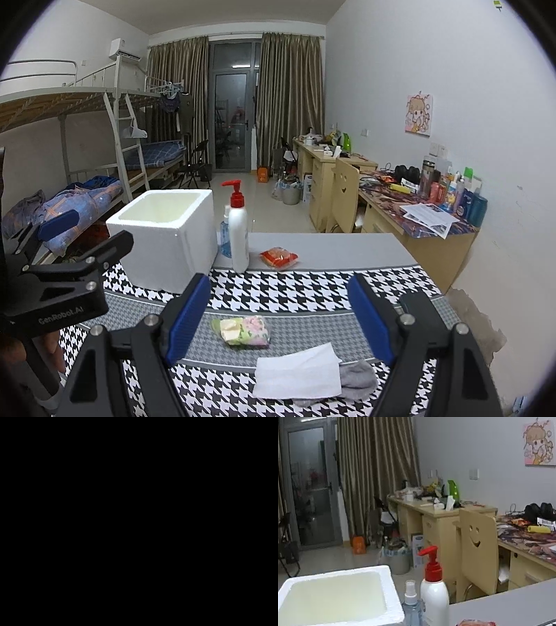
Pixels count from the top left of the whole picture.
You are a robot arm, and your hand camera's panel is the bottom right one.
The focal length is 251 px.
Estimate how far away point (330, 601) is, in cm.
39.9
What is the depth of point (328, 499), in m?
3.703
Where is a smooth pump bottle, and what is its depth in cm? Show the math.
Location: (434, 614)
Edges: (422, 604), (449, 602)
Size in the image = sqrt((449 - 422)^2 + (604 - 602)^2) = 27 px
True size: about 4.2 cm
Distance from the camera = focal length * true size / size in the image = 251 * 4.2 / 27 = 39.0 cm
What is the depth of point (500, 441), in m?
1.738
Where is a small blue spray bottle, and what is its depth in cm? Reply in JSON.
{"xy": [413, 617], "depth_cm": 44.1}
